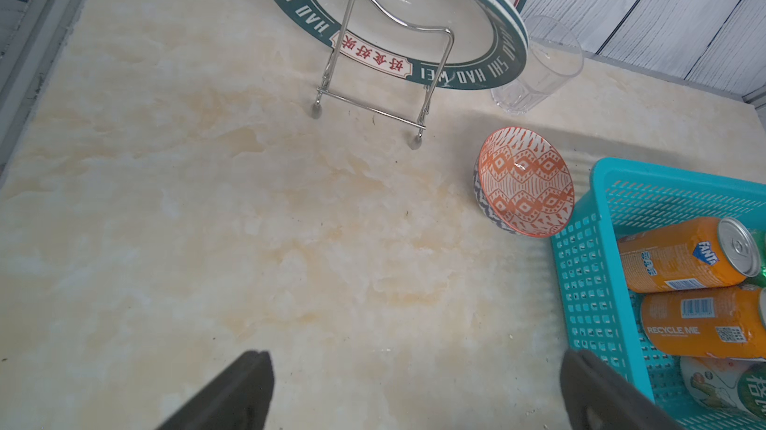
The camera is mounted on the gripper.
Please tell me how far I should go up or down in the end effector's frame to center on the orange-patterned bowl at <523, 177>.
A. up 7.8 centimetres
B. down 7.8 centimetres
B.

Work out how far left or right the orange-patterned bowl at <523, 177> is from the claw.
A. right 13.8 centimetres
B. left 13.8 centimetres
A.

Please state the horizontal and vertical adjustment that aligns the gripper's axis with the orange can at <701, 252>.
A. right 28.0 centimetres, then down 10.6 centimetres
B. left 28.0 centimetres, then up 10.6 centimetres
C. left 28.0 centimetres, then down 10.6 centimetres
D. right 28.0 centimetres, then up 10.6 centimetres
A.

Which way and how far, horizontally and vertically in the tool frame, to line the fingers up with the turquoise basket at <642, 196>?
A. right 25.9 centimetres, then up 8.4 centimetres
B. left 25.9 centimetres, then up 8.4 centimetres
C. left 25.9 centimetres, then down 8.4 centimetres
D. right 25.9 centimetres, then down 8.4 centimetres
D.

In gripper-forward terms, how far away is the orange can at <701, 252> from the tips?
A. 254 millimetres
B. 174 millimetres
B.

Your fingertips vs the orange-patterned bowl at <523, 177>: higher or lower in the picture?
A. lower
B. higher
A.

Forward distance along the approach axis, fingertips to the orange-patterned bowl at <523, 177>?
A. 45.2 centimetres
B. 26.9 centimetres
B.

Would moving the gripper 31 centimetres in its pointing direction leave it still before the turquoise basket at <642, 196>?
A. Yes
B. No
B.

